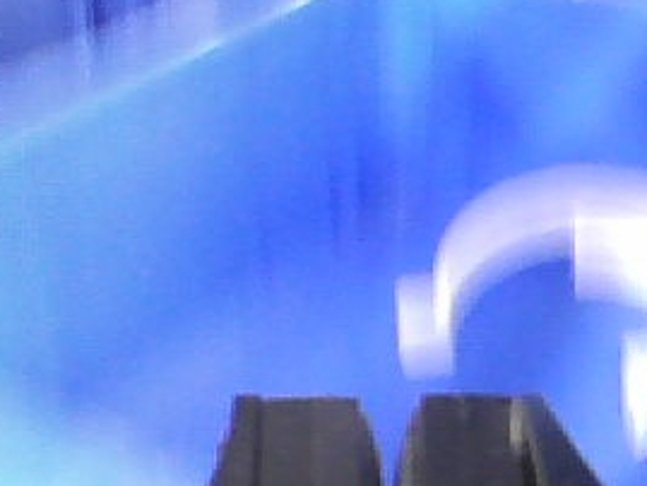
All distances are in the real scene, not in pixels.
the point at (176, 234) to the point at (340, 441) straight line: 44.5 centimetres
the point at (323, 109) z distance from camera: 61.7 centimetres
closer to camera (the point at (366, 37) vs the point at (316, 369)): the point at (316, 369)
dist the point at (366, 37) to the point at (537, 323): 18.3 centimetres
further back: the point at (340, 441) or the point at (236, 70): the point at (236, 70)
